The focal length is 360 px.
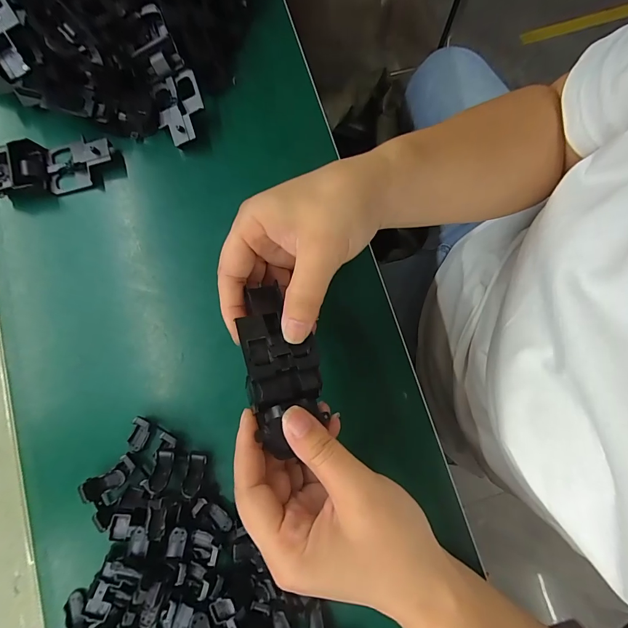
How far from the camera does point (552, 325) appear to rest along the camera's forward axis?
0.22 m

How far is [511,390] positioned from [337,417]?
0.389 feet

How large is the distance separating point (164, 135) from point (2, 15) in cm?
11.6

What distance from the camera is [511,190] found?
0.28 meters

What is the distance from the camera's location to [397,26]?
1.25 metres

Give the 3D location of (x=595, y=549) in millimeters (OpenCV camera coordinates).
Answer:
(157, 131, 200)

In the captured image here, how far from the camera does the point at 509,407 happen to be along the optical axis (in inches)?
9.24

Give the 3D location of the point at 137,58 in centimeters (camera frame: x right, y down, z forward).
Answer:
(-14.3, -20.6, 28.9)

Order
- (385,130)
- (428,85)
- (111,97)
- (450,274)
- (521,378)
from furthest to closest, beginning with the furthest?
1. (385,130)
2. (428,85)
3. (450,274)
4. (111,97)
5. (521,378)

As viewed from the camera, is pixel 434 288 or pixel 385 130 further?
pixel 385 130

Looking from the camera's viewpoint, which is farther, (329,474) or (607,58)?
(607,58)

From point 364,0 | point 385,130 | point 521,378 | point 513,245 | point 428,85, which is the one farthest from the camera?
point 364,0

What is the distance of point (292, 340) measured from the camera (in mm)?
206

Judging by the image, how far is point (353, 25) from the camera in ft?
3.82

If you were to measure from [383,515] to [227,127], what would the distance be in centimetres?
31.4

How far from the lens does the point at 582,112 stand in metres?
0.25

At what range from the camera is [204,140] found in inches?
11.84

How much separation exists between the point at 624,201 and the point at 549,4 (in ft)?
5.12

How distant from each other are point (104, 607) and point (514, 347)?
31.9cm

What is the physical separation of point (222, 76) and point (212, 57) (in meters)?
0.01

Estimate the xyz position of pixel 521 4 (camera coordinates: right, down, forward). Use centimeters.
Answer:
(70.8, -105.9, 122.2)

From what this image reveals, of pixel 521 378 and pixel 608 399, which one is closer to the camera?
pixel 608 399

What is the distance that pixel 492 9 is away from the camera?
3.994 ft
